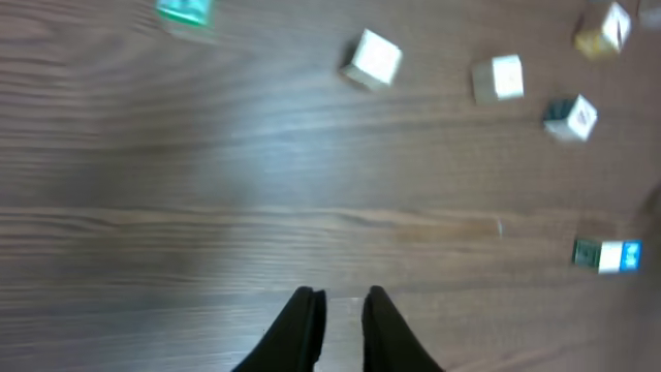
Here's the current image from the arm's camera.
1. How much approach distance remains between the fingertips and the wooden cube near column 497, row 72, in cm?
23.8 cm along the approach axis.
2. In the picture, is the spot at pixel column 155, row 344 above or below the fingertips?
In the picture, the spot at pixel column 155, row 344 is below the fingertips.
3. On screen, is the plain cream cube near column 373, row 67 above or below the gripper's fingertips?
The plain cream cube near column 373, row 67 appears above the gripper's fingertips in the picture.
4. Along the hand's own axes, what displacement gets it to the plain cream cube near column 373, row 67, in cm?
You'd move 3.3 cm to the right, 4.1 cm up and 20.2 cm forward.
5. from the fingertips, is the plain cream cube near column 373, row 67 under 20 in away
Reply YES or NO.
YES
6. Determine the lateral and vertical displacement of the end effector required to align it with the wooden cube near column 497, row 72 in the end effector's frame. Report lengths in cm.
The sideways and vertical offset from the gripper's axis to the wooden cube near column 497, row 72 is 14.7 cm to the right and 3.3 cm up.
